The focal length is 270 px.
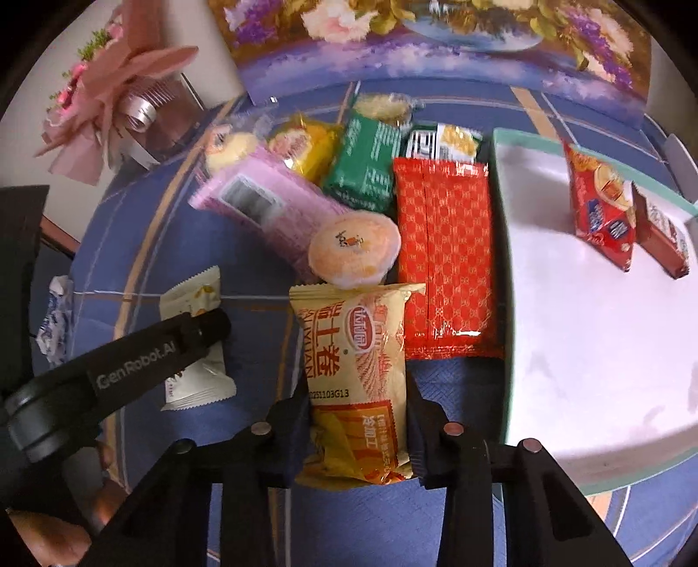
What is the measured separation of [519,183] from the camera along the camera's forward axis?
15.3 centimetres

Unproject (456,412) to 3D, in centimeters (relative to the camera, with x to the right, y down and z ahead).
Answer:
(5.4, 5.6, 12.6)

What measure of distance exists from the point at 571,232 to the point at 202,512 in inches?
9.43

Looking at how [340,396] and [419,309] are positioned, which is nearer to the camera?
[340,396]

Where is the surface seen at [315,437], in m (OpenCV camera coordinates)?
(-0.015, 0.052, 0.098)

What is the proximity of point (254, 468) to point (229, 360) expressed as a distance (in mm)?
120

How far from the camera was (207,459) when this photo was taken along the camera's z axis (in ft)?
0.21

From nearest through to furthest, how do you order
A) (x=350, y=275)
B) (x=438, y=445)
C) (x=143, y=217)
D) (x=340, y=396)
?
(x=438, y=445) → (x=340, y=396) → (x=350, y=275) → (x=143, y=217)

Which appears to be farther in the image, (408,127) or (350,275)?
(408,127)

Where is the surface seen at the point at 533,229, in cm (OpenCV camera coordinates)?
(11.8, -5.1, 14.2)

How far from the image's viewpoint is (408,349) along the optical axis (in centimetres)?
12.9

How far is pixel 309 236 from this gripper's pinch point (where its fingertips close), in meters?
0.08

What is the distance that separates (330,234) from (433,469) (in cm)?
11.0

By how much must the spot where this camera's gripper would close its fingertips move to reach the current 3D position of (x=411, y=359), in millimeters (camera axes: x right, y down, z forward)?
(28, -10, 1)

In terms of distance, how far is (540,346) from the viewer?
0.12 m

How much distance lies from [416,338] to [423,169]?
0.10 m

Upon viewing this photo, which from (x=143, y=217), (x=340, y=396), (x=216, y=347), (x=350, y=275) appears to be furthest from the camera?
(x=143, y=217)

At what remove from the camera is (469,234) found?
0.13 meters

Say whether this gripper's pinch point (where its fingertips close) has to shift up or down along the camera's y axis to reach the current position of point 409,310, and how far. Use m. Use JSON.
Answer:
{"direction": "up", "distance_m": 0.035}

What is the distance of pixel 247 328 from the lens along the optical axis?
17.1 cm

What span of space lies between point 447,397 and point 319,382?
0.07m

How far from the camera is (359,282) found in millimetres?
120

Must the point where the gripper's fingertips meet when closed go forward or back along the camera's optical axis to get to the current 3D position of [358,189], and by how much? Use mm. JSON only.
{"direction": "forward", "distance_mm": 24}

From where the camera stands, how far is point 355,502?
0.12 m

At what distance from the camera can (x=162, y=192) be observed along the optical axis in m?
0.27

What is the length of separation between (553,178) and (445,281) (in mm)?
142

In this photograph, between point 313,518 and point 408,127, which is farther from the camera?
point 408,127
